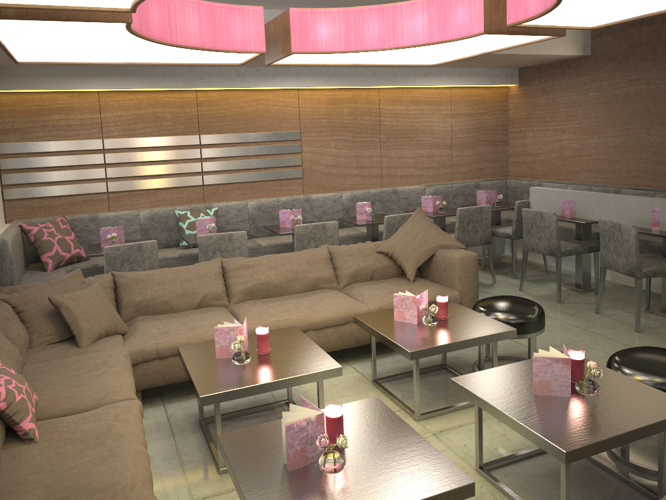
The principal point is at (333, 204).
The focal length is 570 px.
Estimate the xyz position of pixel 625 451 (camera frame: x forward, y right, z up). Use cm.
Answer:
(249, 127, -107)

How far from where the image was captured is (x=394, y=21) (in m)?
2.90

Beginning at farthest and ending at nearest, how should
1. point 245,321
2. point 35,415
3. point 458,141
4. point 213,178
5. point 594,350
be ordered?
1. point 458,141
2. point 213,178
3. point 594,350
4. point 245,321
5. point 35,415

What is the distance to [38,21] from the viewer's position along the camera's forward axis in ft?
6.38

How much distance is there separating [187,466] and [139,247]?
1.95 metres

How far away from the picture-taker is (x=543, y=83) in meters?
6.64

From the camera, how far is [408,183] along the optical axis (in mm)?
6761

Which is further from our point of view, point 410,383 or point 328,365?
point 410,383

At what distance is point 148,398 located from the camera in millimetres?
3357

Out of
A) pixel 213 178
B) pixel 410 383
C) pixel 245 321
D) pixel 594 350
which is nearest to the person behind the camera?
pixel 245 321

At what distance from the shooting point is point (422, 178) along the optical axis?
6829 millimetres

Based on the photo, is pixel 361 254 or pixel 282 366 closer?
pixel 282 366

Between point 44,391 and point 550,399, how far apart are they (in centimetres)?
217

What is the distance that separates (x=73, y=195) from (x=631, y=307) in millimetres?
4954

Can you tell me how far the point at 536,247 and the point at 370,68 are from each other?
8.53 ft

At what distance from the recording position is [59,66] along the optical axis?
16.6 feet

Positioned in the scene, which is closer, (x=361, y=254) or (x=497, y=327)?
(x=497, y=327)

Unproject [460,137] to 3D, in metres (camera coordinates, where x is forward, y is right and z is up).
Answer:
(6.98, 1.55, 0.82)

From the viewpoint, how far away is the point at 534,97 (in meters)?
6.78

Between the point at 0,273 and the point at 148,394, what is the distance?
1.56 m

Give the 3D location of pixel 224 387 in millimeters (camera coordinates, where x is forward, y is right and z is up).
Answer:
(2505, -475, -794)

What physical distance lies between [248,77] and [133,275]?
2.72 meters

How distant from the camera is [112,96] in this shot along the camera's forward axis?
542 cm
